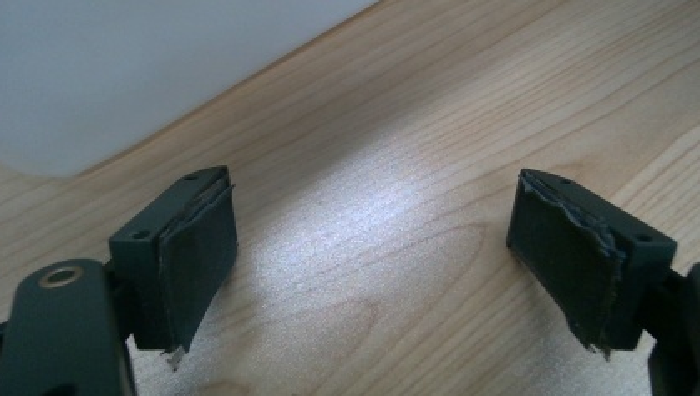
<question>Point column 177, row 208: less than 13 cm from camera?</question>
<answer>yep</answer>
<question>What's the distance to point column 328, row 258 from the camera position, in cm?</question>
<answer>10.5 cm</answer>
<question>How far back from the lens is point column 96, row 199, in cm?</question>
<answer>11.0 cm</answer>
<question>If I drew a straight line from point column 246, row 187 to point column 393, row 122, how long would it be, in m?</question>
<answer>0.053 m</answer>
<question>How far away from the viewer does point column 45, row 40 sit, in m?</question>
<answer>0.072 m</answer>
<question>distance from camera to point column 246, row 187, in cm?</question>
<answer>11.3 cm</answer>
